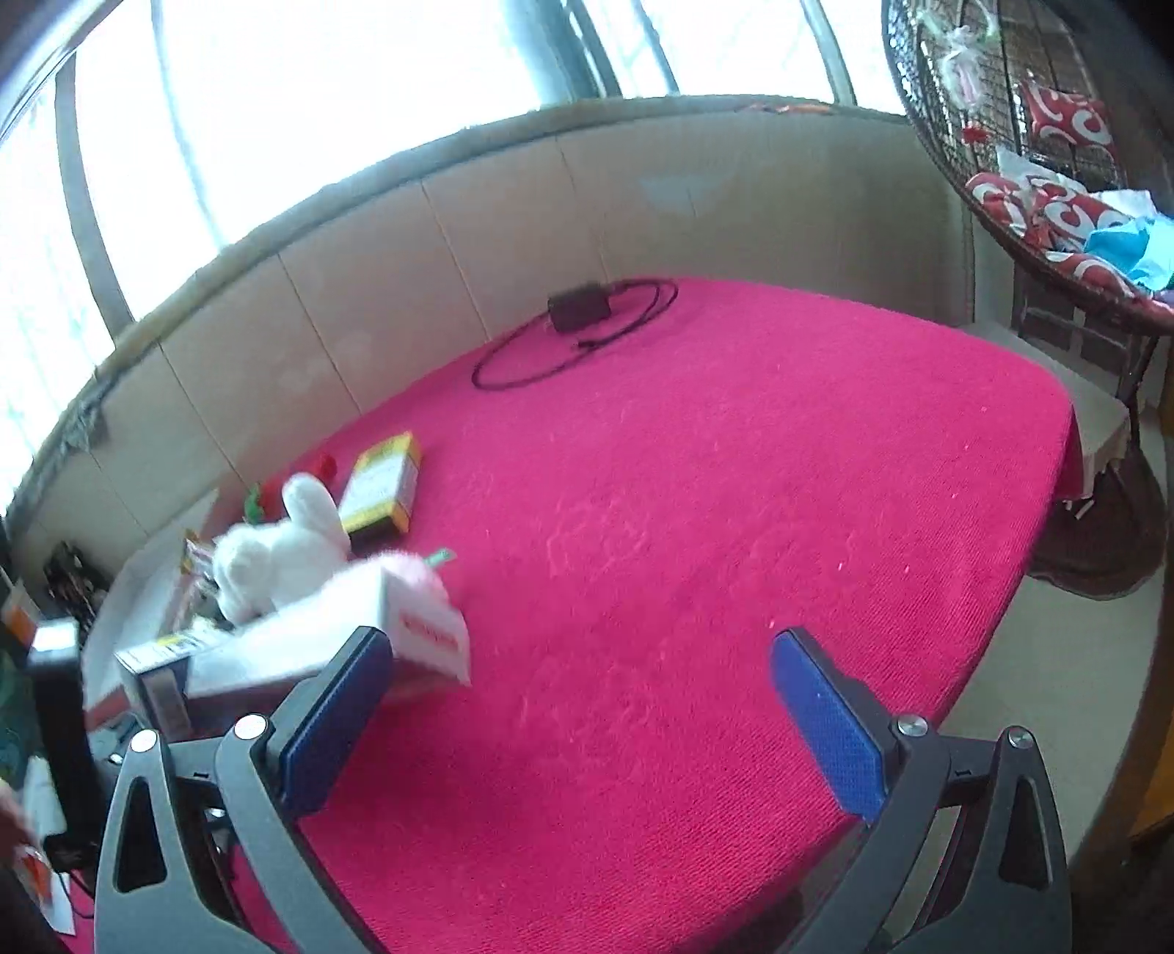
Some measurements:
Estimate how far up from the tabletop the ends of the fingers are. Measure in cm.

5.2 centimeters

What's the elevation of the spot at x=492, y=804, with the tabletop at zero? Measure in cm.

0.0 centimeters

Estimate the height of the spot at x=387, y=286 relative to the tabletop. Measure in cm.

13.5 centimeters

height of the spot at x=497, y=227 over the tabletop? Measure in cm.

14.2 centimeters

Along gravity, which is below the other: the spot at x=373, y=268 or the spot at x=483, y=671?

the spot at x=483, y=671

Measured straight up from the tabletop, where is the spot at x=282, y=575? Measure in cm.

5.0 centimeters

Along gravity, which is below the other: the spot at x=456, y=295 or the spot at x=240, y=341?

the spot at x=456, y=295

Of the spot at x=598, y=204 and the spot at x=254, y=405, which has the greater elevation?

the spot at x=598, y=204

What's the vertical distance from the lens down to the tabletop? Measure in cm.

15.7 centimeters

